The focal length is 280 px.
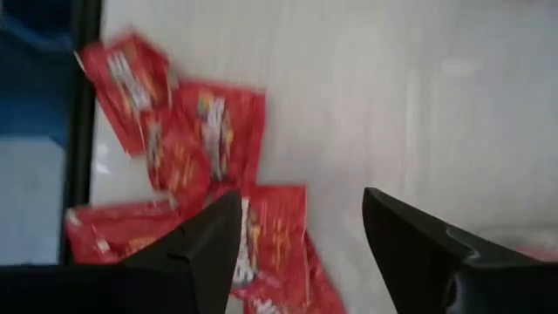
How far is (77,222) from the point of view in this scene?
212 millimetres

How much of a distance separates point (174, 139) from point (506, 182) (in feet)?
0.80

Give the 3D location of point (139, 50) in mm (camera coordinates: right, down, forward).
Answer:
(-105, -81, 212)

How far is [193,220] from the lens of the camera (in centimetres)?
7.7

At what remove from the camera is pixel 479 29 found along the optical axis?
207 mm

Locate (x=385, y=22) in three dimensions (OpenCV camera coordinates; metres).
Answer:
(0.082, -0.103, 0.214)

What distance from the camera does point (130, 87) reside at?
214 mm

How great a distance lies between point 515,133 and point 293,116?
164mm

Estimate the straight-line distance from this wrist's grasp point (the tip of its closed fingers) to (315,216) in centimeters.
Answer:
11.3

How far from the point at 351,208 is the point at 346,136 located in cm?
5.5

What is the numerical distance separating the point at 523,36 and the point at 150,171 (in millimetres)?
291

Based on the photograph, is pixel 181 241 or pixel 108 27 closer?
pixel 181 241

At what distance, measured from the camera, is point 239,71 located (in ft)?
0.73

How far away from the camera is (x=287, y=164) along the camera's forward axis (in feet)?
0.72

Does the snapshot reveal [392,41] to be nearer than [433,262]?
No

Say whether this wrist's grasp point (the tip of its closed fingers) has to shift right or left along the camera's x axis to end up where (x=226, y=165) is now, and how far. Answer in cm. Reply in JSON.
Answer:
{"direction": "left", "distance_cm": 4.9}

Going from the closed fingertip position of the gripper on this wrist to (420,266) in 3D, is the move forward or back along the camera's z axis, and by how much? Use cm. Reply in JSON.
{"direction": "back", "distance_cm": 3.9}

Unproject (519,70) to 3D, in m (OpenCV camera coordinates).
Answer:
(0.177, -0.064, 0.205)

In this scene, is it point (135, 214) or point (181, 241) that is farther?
point (135, 214)

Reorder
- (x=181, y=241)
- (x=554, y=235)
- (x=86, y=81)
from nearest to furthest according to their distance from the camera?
(x=181, y=241)
(x=554, y=235)
(x=86, y=81)

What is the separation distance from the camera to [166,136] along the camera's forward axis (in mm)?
206

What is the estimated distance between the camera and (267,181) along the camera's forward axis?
0.725 ft

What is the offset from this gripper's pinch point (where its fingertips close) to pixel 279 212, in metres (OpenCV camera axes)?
(-0.010, 0.023, 0.103)

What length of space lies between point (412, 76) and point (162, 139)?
0.19 metres

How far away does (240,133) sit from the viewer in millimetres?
207

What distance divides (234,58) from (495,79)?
0.647ft

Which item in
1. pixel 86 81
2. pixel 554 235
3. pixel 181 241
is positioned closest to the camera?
pixel 181 241
